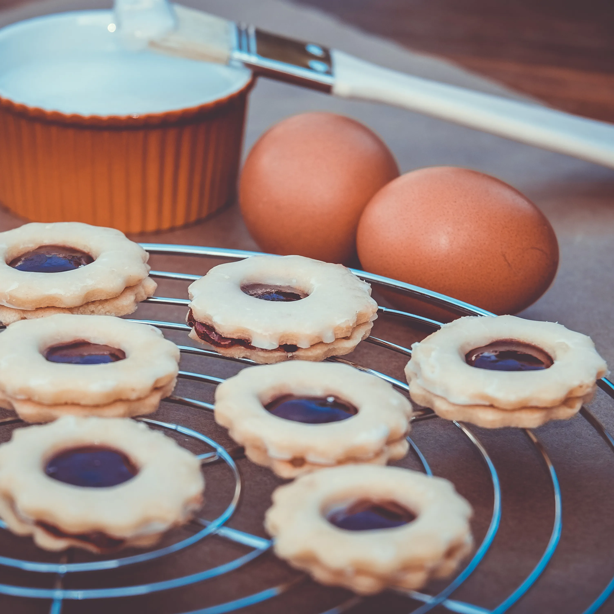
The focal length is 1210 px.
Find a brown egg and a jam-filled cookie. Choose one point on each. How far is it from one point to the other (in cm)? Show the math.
Brown egg: at (458, 240), depth ≈ 34.2 cm
Jam-filled cookie: at (369, 527), depth ≈ 24.9 cm
Offset in the image plane ≈ 7.1 cm
Depth offset = 34.2 - 24.9 = 9.3 cm
Total distance = sqrt(offset in the image plane^2 + depth offset^2) = sqrt(7.1^2 + 9.3^2) = 11.7 cm
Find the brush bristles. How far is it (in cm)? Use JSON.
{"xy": [198, 37], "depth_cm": 40.7}
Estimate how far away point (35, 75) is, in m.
0.403
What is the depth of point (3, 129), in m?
0.386
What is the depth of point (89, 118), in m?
0.370
